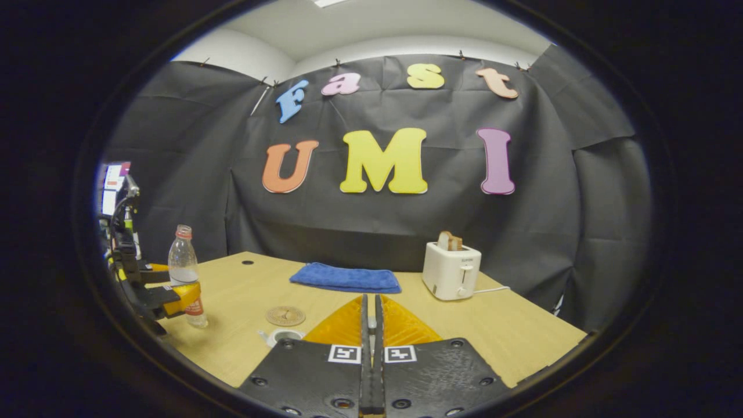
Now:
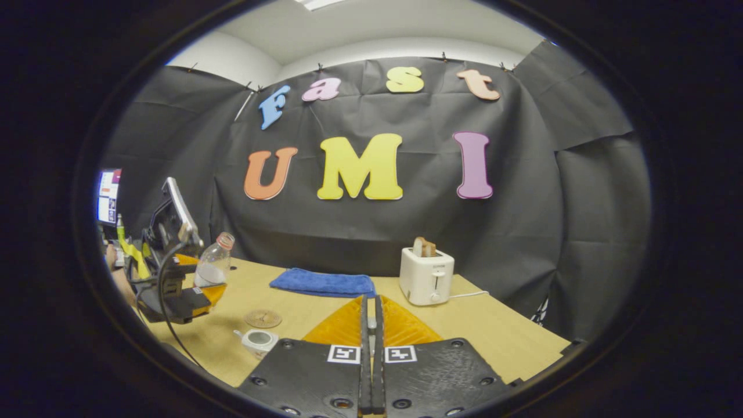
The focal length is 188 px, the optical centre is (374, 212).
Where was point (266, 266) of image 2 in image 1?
[285, 261]
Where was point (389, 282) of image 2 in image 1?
[412, 277]
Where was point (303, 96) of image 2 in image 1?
[322, 90]
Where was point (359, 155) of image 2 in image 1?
[382, 149]
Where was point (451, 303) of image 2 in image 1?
[475, 298]
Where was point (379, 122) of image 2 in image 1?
[402, 116]
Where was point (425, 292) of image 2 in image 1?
[452, 287]
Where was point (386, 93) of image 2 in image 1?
[408, 88]
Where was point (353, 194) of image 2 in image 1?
[377, 187]
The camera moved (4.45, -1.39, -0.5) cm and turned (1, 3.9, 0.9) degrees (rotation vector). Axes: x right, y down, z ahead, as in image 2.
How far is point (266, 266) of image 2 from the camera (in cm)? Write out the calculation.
Match in image 1: (285, 261)
Lens distortion: too large to triangulate
Estimated depth ~ 73.1 cm
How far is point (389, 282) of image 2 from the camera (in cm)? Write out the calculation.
Match in image 1: (412, 277)
Lens distortion: too large to triangulate
Estimated depth ~ 64.9 cm
